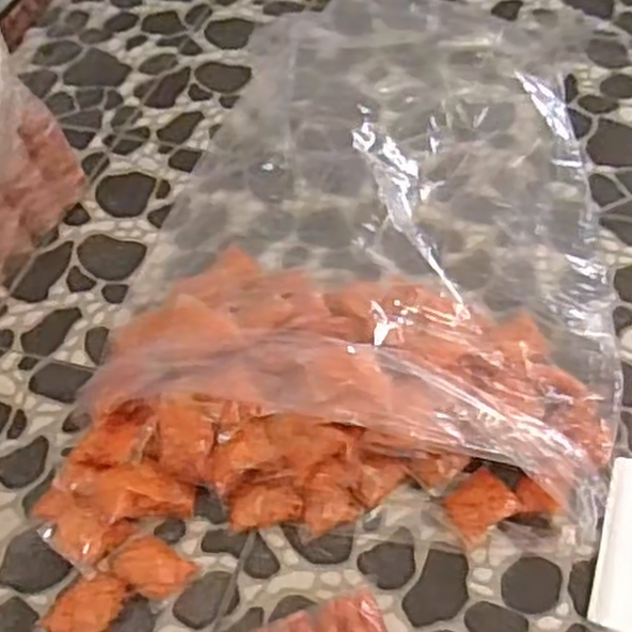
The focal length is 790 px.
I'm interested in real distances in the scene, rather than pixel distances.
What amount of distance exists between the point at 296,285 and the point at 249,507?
0.891 ft

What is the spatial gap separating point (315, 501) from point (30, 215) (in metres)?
0.547

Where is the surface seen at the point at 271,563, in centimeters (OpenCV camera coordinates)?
(-4.3, 24.4, 74.4)

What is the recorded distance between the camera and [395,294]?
35.65 inches

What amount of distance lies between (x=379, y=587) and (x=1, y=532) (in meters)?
0.387

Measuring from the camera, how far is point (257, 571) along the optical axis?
2.421 feet

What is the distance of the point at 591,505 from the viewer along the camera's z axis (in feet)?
2.332

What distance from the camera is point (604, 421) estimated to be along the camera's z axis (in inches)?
30.50

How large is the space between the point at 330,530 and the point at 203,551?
0.130 metres

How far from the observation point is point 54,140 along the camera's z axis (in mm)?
1057

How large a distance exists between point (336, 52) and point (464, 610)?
0.892 metres

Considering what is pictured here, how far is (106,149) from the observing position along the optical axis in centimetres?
120.5

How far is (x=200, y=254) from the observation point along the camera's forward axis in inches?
40.27

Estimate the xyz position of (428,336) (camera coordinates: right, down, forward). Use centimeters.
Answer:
(12.1, 2.8, 84.9)

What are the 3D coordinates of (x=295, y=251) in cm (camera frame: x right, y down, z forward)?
(-2.5, -7.2, 103.2)

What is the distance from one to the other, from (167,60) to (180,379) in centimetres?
71.3

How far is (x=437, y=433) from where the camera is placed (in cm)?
76.3

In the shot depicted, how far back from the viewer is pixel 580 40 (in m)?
1.229
